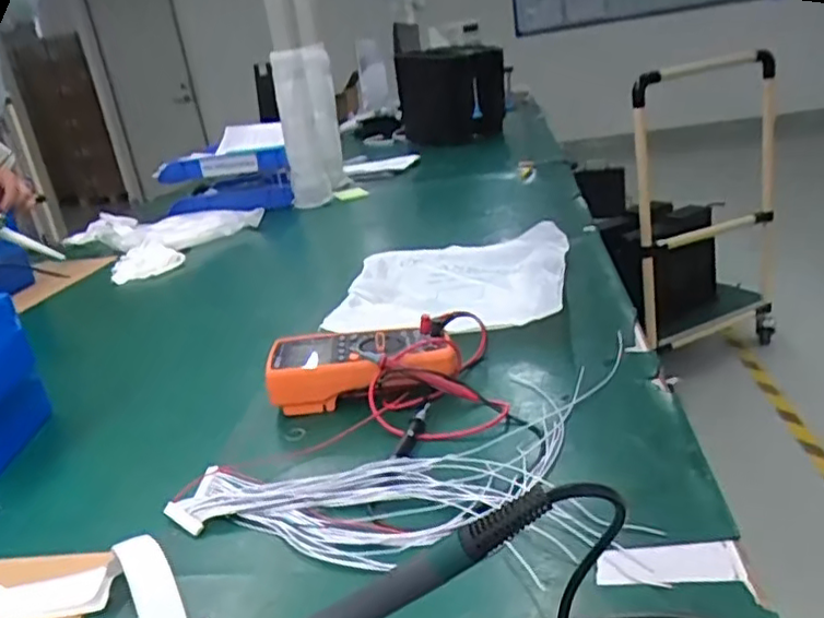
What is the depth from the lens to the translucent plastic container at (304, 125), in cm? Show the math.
Opposite edges: (297, 47), (324, 204)
Real size across the line of sight ≈ 34.7 cm
Size in pixels = sqrt((324 - 297)^2 + (204 - 47)^2) = 159 px
Focal length ≈ 680 px
Distance from the camera = focal length * real size / size in pixels = 680 * 34.7 / 159 = 148.4 cm
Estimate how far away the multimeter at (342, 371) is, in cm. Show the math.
Opposite edges: (265, 380), (461, 354)
Real size across the line of sight ≈ 19.8 cm
Size in pixels = sqrt((461 - 265)^2 + (380 - 354)^2) = 198 px
Distance from the camera = focal length * real size / size in pixels = 680 * 19.8 / 198 = 68.0 cm
